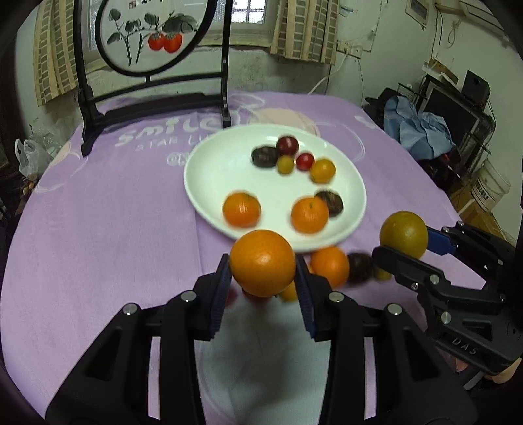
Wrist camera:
Going by the picture, should the blue cloth at (x=424, y=133) be shifted left or right to make it less off-centre?
Left.
Say the blue cloth at (x=424, y=133) is blown leftward. Does it drift toward the edge or the middle of the image?
The middle.
